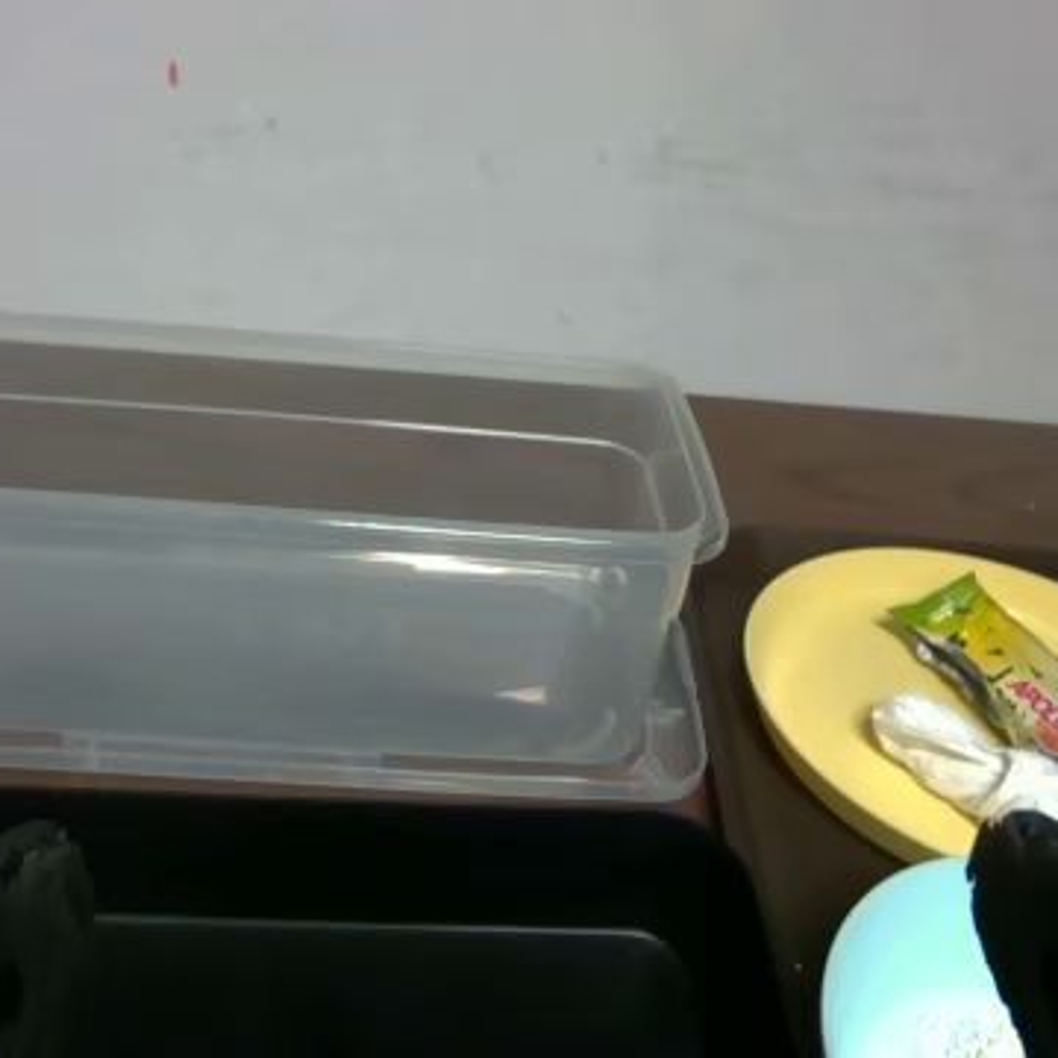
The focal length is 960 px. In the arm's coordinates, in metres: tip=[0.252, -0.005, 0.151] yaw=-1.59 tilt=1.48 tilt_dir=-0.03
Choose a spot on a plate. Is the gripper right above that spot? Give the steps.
Plate: at (827, 692)
Where the gripper would land: below the picture
Gap right in the picture ~ 0.133 m
Gap up in the picture ~ 0.216 m
Picture right, in the arm's axes = (cos(yaw), sin(yaw)) = (cos(-1.59), sin(-1.59)) = (-0.019, -1.000)
Picture up, in the arm's axes = (-sin(yaw), cos(yaw)) = (1.000, -0.019)
Move = gap right * picture right + gap up * picture up = 0.133 * (-0.019, -1.000) + 0.216 * (1.000, -0.019) = (0.213, -0.137) m
New position = tip + move = (0.252, -0.005) + (0.213, -0.137) = (0.465, -0.142) m
Length of the move = sqrt(0.213**2 + (-0.137)**2) = 0.253 m
Lined up (within 0.02 m)? 0.253 >= 0.02, so no
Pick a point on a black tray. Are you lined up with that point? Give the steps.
Black tray: at (401, 909)
Where the gripper would land: below the picture
Gap right in the picture ~ -0.018 m
Gap up in the picture ~ 0.111 m
Picture right, in the arm's axes = (cos(yaw), sin(yaw)) = (cos(-1.59), sin(-1.59)) = (-0.019, -1.000)
Picture up, in the arm's axes = (-sin(yaw), cos(yaw)) = (1.000, -0.019)
Move = gap right * picture right + gap up * picture up = -0.018 * (-0.019, -1.000) + 0.111 * (1.000, -0.019) = (0.111, 0.016) m
New position = tip + move = (0.252, -0.005) + (0.111, 0.016) = (0.363, 0.011) m
Length of the move = sqrt(0.111**2 + 0.016**2) = 0.112 m
Lined up (within 0.02 m)? 0.112 >= 0.02, so no
